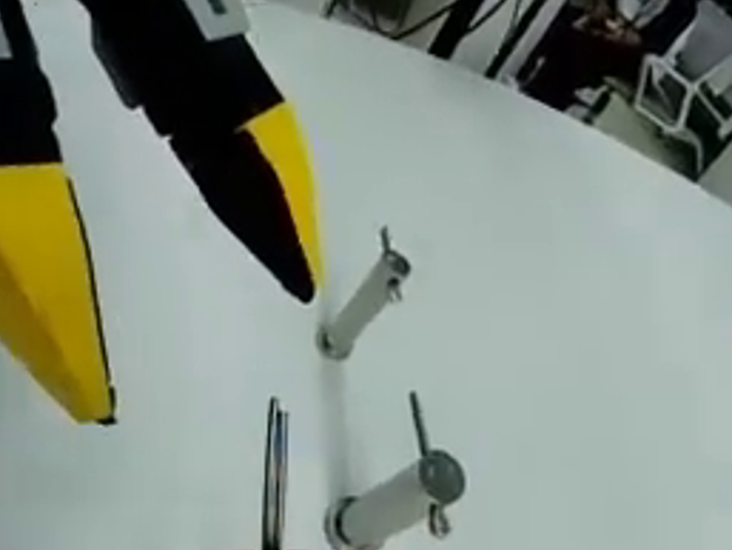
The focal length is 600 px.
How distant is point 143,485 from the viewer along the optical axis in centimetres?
20.2

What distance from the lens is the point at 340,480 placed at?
0.797 feet

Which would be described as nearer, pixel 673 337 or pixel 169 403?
pixel 169 403

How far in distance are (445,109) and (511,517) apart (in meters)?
0.334

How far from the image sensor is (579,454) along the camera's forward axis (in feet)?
1.053

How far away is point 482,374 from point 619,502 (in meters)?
0.117

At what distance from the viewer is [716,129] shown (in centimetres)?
302.4

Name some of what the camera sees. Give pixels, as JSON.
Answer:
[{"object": "cotter pin", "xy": [274, 477]}]

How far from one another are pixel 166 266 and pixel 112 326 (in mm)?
43

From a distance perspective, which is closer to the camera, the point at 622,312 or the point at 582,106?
the point at 622,312

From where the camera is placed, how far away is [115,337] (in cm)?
23.2

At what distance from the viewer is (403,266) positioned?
244 mm

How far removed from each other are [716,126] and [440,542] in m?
3.580

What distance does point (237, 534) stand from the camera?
0.208 metres

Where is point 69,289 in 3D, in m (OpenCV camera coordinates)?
(-0.048, 0.002, 0.090)

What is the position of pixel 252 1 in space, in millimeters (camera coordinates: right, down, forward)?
(-88, -233, 470)

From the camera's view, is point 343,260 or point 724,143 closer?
point 343,260

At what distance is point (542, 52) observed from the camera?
2.114 m
